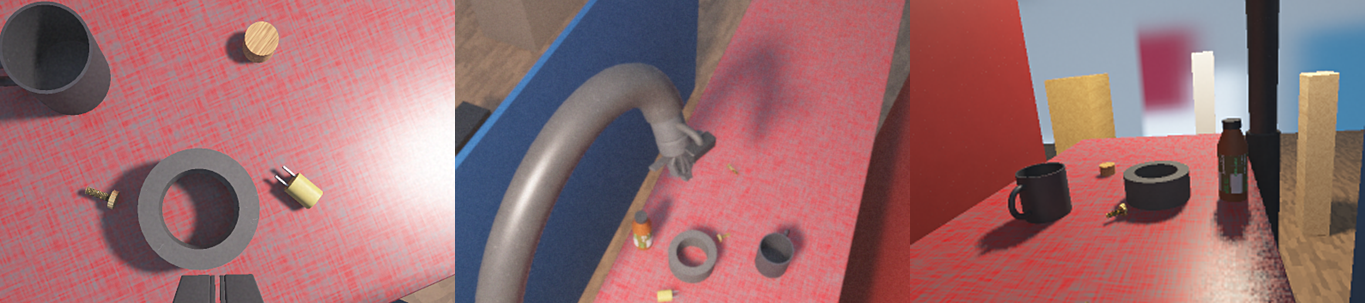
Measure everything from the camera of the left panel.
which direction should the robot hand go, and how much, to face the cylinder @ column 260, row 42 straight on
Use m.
0.048 m right and 0.037 m up.
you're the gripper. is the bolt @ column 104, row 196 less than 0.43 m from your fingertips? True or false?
True.
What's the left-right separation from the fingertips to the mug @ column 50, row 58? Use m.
0.169 m left.
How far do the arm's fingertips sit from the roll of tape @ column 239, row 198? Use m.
0.287 m.
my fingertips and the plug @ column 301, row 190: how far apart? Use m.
0.329 m.
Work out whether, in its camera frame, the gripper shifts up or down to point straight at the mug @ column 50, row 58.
Up.
